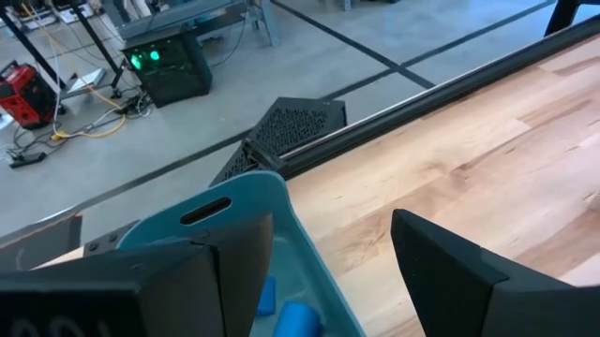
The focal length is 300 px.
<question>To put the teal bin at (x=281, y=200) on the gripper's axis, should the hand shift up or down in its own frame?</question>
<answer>down</answer>
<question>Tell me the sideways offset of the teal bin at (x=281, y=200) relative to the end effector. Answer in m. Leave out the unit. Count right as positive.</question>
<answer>-0.03</answer>
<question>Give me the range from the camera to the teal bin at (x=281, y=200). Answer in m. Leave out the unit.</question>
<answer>0.27</answer>
